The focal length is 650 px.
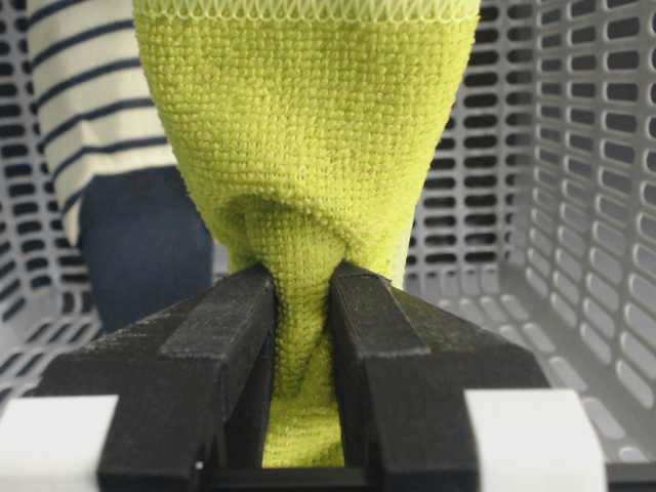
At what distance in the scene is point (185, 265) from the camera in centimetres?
36.3

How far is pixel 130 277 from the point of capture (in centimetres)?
35.9

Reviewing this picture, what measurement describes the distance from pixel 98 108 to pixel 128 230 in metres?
0.066

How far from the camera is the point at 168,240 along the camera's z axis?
0.358m

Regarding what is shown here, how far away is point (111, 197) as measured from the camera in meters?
0.350

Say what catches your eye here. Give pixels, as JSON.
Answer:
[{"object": "yellow cloth", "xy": [309, 133]}, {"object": "cream-and-navy striped slipper", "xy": [92, 101]}]

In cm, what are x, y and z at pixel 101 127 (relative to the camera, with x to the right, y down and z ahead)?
(-11.2, -6.0, 34.1)

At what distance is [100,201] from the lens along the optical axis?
350 millimetres

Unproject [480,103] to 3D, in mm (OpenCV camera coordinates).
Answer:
(115, -97, 456)

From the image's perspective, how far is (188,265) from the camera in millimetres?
363

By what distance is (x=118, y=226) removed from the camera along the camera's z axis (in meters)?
0.353

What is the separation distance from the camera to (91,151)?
0.344 m
